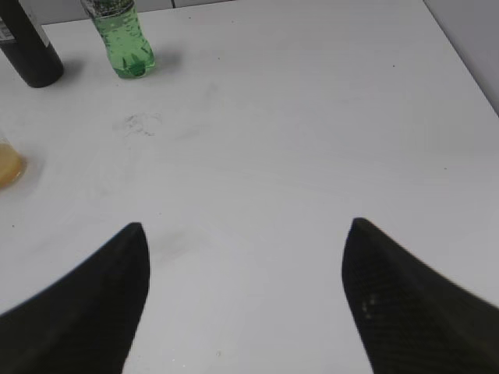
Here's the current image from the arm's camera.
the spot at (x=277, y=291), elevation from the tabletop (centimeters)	0.0
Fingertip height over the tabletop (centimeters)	22.2
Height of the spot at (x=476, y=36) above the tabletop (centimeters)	2.8
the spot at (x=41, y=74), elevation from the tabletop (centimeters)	1.7
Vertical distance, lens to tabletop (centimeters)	33.3
